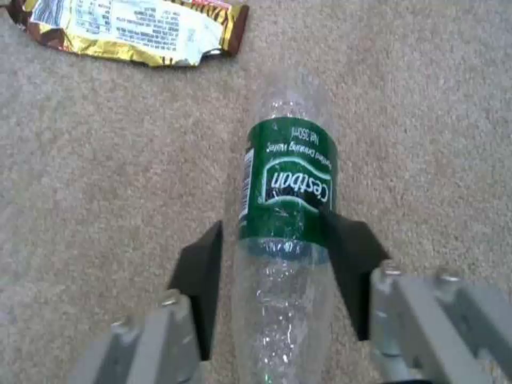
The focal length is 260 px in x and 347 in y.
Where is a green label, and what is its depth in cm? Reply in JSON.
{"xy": [290, 169], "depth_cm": 12.2}
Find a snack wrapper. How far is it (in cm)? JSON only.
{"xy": [153, 32], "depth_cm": 22.2}
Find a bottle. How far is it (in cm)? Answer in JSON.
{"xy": [283, 287], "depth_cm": 11.4}
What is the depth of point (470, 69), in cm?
22.9
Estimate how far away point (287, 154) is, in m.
0.124
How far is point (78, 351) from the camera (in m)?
0.172
